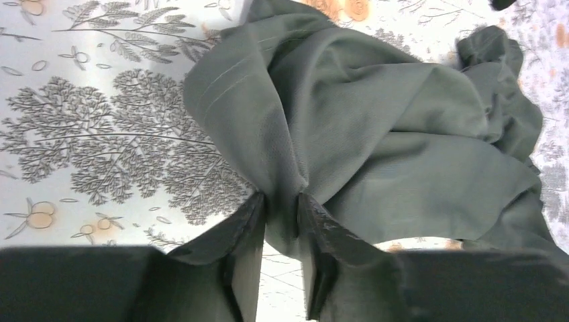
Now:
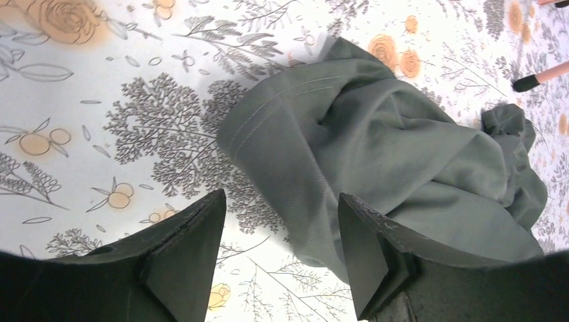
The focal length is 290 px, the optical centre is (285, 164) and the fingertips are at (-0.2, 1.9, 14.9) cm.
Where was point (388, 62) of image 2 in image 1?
[328, 9]
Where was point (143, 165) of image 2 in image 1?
[58, 179]
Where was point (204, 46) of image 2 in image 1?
[96, 37]
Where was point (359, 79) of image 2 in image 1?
[291, 37]
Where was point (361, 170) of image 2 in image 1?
[316, 136]
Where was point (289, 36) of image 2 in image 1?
[198, 4]
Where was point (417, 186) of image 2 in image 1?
[377, 141]
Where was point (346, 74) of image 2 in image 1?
[274, 35]
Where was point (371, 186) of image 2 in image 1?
[331, 151]
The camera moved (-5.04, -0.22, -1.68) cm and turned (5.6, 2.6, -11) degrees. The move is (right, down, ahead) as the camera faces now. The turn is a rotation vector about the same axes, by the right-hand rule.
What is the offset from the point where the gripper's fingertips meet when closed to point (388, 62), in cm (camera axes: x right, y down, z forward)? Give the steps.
In image 1: (328, 9)
Lens distortion: small
Without the rotation = (328, 9) rotated by (-5.6, -2.6, 11) degrees = (338, 54)
Shift in x = 338 − 388 = -50 px
Pixels from centre = 338 − 285 = 53 px
Depth = (focal length × move right − pixels from centre × move ahead) ÷ shift = (290 × (-5.04) − 53 × (-1.68)) ÷ (-50) = (-1461.6 − (-89.04)) ÷ (-50) = -1372.56 ÷ (-50) = 27.5 cm
Right of the camera = (x − centre x) × depth ÷ focal length = (388 − 285) × 27.5 ÷ 290 = 9.8 cm
Down from the camera = (y − centre y) × depth ÷ focal length = (62 − 164) × 27.5 ÷ 290 = -9.7 cm
Offset = (right, down, depth) − fingertips = (9.8, -9.7, 27.5) − (-0.2, 1.9, 14.9) = (10.0, -11.6, 12.6) cm
If I closed now, would that point be between the fingertips? no
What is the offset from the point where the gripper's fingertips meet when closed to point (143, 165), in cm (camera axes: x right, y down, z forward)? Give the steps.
In image 1: (58, 179)
Lens distortion: small
Without the rotation = (58, 179) rotated by (-5.6, -2.6, 11) degrees = (34, 162)
Shift in x = 34 − 143 = -109 px
Pixels from centre = 34 − 285 = -251 px
Depth = (focal length × move right − pixels from centre × move ahead) ÷ shift = (290 × (-5.04) − (-251) × (-1.68)) ÷ (-109) = (-1461.6 − 421.68) ÷ (-109) = -1883.28 ÷ (-109) = 17.3 cm
Right of the camera = (x − centre x) × depth ÷ focal length = (143 − 285) × 17.3 ÷ 290 = -8.5 cm
Down from the camera = (y − centre y) × depth ÷ focal length = (165 − 164) × 17.3 ÷ 290 = 0.1 cm
Offset = (right, down, depth) − fingertips = (-8.5, 0.1, 17.3) − (-0.2, 1.9, 14.9) = (-8.3, -1.8, 2.4) cm
If I closed now, would that point be between the fingertips? no
